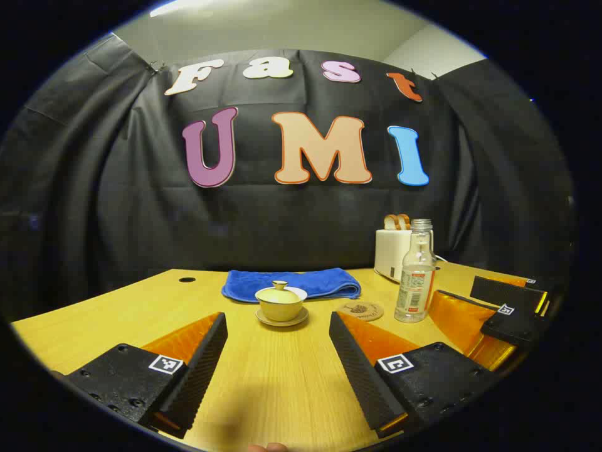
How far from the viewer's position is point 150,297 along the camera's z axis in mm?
356

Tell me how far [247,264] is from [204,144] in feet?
1.748

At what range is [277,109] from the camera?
2.192 feet

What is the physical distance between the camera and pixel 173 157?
0.626 m

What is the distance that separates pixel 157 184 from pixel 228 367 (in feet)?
2.471

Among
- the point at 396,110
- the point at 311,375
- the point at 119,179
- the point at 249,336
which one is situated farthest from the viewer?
the point at 396,110

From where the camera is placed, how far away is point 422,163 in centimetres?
72.6

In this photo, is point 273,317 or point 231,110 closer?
point 273,317

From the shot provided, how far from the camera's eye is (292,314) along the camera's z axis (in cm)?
29.4

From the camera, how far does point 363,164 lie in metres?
0.693

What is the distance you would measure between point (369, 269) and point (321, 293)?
0.339 meters

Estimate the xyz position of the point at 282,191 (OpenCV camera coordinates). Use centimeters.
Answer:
(-6.1, -13.5, 67.1)

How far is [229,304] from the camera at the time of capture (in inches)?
15.48

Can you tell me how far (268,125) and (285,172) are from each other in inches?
9.19

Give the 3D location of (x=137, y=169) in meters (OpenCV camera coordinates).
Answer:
(-0.651, -0.269, 0.579)

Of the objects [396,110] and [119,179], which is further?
[396,110]

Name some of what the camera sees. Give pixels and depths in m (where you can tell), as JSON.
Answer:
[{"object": "round cork coaster", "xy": [362, 309], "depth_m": 0.367}, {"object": "pale yellow teacup", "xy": [281, 306], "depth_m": 0.282}, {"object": "wooden table", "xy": [266, 383]}, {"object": "folded blue towel", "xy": [291, 284]}, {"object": "white toaster", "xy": [392, 251], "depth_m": 0.534}, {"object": "clear uncapped water bottle", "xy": [416, 276]}]

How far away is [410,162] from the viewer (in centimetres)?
71.3
